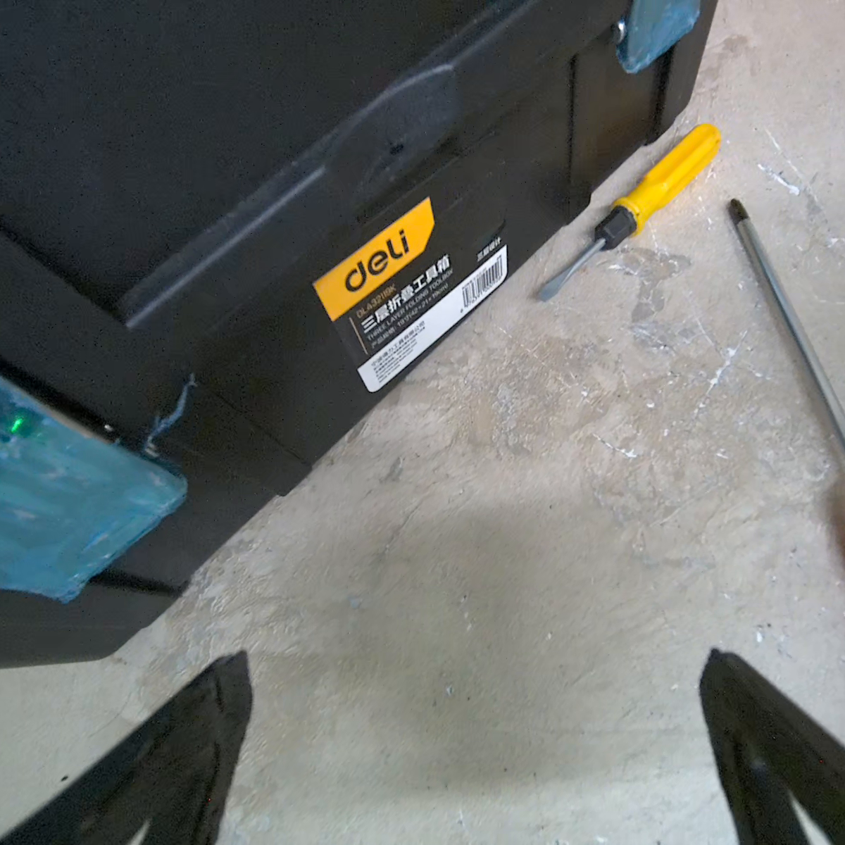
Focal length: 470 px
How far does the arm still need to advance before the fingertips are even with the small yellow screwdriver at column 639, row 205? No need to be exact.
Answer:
Still 7 in.
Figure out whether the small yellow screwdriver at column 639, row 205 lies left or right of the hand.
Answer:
Right, no doubt.
